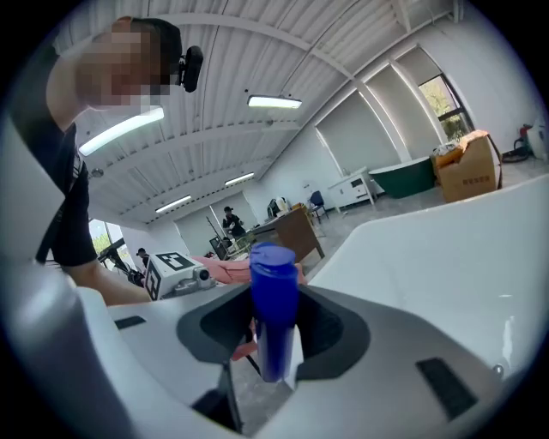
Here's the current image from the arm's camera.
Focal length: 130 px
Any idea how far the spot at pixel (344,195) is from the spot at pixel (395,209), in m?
1.411 metres
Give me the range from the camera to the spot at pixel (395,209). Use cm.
166.7 centimetres
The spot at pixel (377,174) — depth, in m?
2.022 metres
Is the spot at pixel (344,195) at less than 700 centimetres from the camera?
Yes
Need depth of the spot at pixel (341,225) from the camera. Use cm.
238.6 centimetres
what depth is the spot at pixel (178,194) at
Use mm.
3555 millimetres
